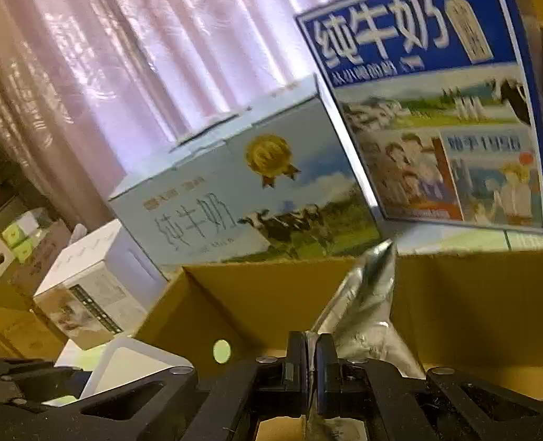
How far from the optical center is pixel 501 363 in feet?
0.828

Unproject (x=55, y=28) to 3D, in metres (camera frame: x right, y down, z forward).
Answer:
(-0.874, -0.774, 1.261)

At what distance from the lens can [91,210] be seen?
1.732 meters

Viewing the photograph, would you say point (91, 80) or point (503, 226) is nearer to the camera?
point (503, 226)

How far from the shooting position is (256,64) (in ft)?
4.187

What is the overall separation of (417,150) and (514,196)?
112 mm

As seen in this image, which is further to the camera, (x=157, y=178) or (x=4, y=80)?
(x=4, y=80)

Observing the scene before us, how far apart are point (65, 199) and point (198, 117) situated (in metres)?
0.868

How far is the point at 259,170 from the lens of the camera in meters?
0.406

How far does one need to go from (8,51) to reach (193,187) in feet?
5.267

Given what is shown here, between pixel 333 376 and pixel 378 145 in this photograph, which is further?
pixel 378 145

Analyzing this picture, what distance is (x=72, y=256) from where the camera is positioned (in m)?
0.583

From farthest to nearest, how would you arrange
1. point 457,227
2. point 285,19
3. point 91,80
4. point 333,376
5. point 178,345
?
point 91,80 > point 285,19 > point 457,227 > point 178,345 > point 333,376

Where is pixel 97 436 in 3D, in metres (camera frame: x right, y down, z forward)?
(-0.032, 0.037, 0.057)

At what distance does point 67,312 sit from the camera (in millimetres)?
551

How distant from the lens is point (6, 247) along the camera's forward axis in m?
1.387

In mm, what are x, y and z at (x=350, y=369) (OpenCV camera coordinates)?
(20, 38, 93)

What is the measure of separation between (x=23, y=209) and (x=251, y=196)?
1.831 m

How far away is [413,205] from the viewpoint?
0.444m

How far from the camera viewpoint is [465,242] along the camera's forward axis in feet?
1.291

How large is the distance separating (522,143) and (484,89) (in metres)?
0.060

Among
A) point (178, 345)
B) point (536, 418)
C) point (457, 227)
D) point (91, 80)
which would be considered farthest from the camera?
point (91, 80)

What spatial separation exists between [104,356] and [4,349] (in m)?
1.472
